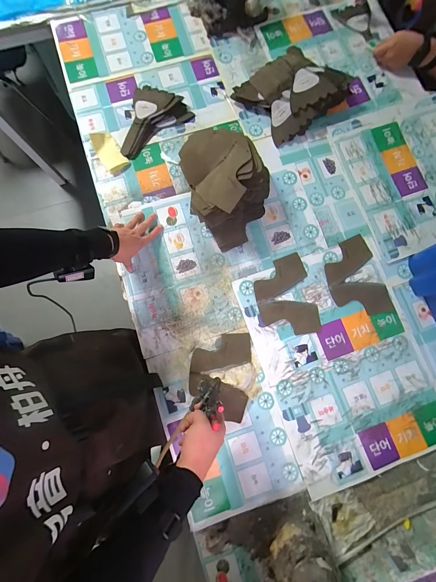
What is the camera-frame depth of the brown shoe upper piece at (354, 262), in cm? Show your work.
Edges: (340, 242), (371, 315)
True size across the line of sight ≈ 19.9 cm
Apparent size = √((371 − 340)² + (315 − 242)²) = 79 px
Focal length ≈ 270 px
Distance = focal length × true size ÷ apparent size = 270 × 19.9 ÷ 79 = 68.0 cm
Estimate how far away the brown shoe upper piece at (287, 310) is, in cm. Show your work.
Edges: (274, 260), (299, 335)
True size across the line of sight ≈ 19.3 cm
Apparent size = √((299 − 274)² + (335 − 260)²) = 79 px
Distance = focal length × true size ÷ apparent size = 270 × 19.3 ÷ 79 = 66.0 cm
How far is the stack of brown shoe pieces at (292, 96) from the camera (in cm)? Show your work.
Edges: (274, 143), (354, 78)
True size across the line of sight ≈ 28.4 cm
Apparent size = √((354 − 274)² + (143 − 78)²) = 103 px
Distance = focal length × true size ÷ apparent size = 270 × 28.4 ÷ 103 = 74.4 cm
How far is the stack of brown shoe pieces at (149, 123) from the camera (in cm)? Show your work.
Edges: (121, 153), (188, 108)
True size across the line of sight ≈ 22.1 cm
Apparent size = √((188 − 121)² + (153 − 108)²) = 81 px
Distance = focal length × true size ÷ apparent size = 270 × 22.1 ÷ 81 = 73.7 cm
